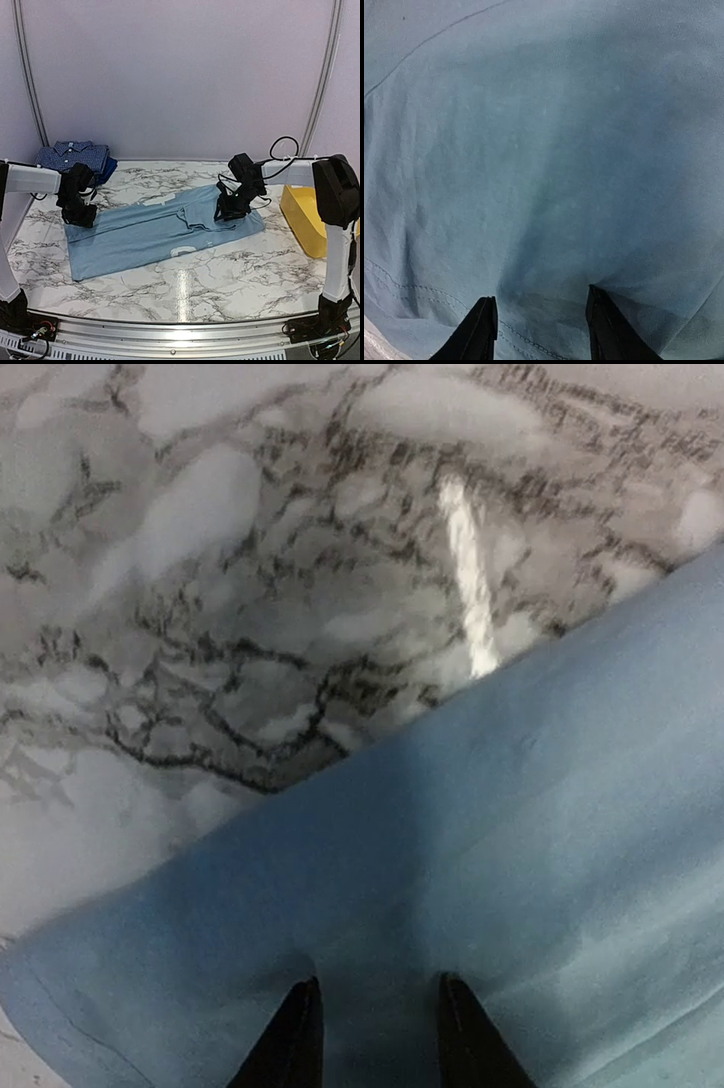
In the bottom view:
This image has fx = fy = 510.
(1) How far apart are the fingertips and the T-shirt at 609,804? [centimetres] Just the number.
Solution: 5.9
